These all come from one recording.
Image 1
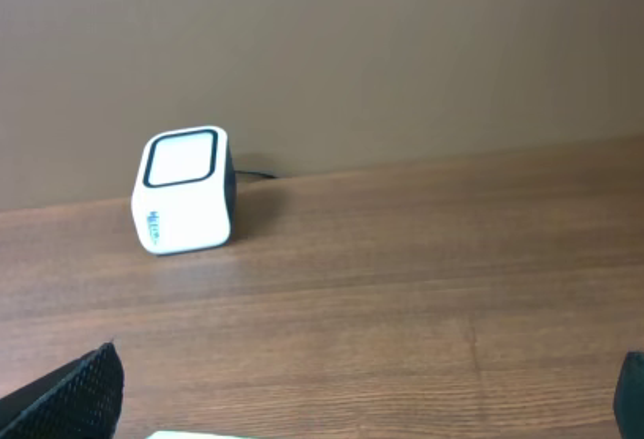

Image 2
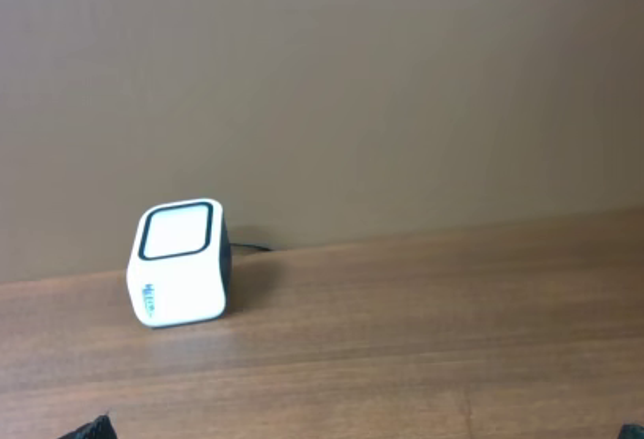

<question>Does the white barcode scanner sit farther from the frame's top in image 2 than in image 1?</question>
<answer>yes</answer>
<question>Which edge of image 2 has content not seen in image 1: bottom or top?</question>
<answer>top</answer>
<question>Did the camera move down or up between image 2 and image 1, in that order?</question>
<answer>down</answer>
